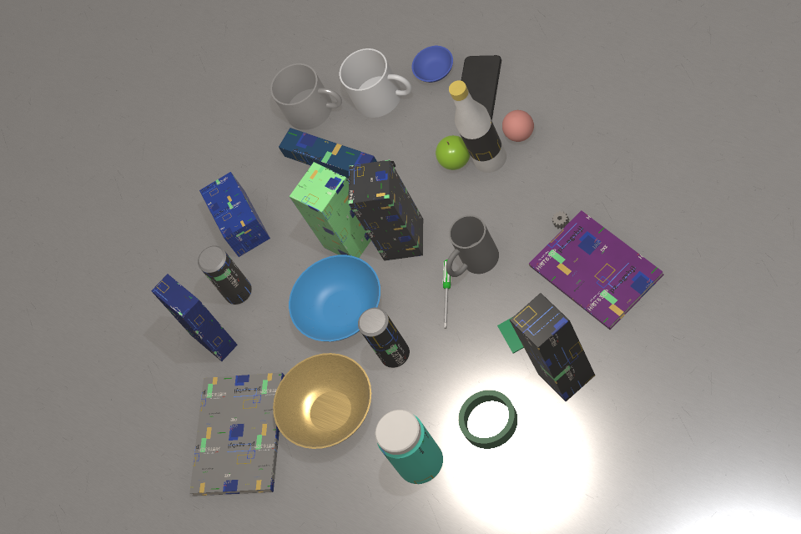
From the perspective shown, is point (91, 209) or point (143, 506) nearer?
point (143, 506)

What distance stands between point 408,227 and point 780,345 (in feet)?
2.160

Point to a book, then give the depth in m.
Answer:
[236, 435], 3.023 m

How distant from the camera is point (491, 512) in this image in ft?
9.305

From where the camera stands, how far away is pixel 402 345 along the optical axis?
2976 millimetres

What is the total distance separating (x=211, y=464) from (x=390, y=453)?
0.380m

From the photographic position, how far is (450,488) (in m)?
2.877

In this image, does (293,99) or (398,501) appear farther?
(293,99)

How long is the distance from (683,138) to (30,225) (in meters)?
1.257

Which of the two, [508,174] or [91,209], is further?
[91,209]

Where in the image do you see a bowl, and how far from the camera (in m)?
[432, 63], 3.286 m

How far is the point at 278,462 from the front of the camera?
299.1cm

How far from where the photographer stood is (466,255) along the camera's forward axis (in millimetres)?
2995

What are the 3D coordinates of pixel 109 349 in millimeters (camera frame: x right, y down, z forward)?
(-529, 149, 3200)

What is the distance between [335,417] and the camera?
117.93 inches

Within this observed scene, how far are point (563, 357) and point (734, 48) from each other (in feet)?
2.320

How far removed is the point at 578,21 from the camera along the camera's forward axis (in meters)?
3.240

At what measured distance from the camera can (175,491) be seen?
9.915ft

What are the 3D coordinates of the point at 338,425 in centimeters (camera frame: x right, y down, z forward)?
(-10.6, 27.0, 298.6)
